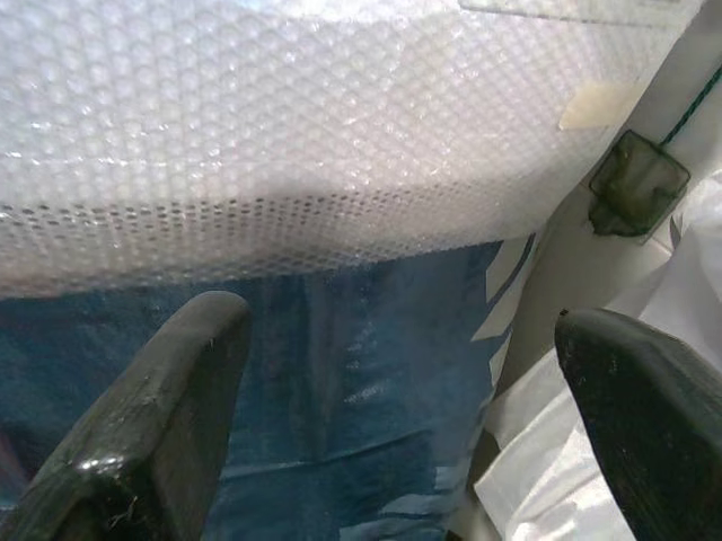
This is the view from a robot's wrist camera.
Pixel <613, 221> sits 48.8 centimeters from the camera.
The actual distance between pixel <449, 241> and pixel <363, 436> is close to 20.4 centimeters.
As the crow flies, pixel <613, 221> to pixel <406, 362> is 27.8 centimeters.
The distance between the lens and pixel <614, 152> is 47.4 centimeters.
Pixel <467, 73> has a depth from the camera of 25.3 centimeters.
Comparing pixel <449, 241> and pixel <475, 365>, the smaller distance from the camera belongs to pixel <449, 241>.
